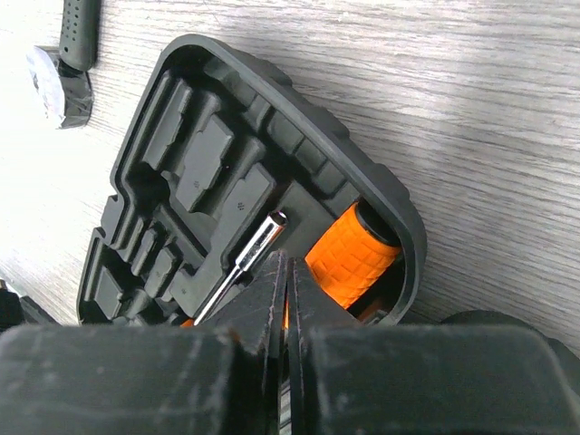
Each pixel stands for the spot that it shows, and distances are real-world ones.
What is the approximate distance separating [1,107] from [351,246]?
0.371 metres

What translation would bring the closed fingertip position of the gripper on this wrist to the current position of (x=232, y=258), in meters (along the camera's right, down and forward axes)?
(-0.026, 0.002, 0.035)

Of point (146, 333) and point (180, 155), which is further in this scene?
point (180, 155)

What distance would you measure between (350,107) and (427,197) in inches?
1.85

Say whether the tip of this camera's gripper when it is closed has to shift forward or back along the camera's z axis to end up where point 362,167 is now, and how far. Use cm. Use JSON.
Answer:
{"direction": "back", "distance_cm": 2.2}

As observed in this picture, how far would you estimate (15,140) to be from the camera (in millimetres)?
350

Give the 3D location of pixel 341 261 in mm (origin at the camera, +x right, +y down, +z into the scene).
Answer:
(17, 15, 131)

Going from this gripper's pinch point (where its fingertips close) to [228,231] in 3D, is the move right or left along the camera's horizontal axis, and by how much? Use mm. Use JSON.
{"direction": "left", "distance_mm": 27}

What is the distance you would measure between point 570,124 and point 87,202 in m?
0.308

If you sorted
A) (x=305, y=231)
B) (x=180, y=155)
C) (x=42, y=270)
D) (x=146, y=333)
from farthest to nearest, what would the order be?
(x=42, y=270) > (x=180, y=155) > (x=305, y=231) > (x=146, y=333)

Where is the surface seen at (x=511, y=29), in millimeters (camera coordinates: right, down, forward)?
(69, -58, 119)

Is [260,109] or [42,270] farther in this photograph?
[42,270]

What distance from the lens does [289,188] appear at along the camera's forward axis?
162 millimetres

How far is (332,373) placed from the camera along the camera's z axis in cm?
3.2

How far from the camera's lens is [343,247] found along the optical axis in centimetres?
13.0

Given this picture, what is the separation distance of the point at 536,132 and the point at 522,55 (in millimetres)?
24

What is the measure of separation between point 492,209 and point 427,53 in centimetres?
5.9

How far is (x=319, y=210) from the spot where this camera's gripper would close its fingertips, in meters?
0.025

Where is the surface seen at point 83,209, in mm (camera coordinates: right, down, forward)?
(-163, -6, 311)

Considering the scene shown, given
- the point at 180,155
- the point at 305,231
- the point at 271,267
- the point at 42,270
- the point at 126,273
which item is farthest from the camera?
the point at 42,270

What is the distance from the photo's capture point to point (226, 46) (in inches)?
5.88

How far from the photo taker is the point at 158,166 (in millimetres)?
199

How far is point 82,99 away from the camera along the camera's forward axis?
25.8cm

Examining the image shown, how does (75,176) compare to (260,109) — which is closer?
(260,109)

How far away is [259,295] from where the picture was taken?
0.325 feet

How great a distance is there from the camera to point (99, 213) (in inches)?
11.75

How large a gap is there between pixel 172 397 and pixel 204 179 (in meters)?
0.154
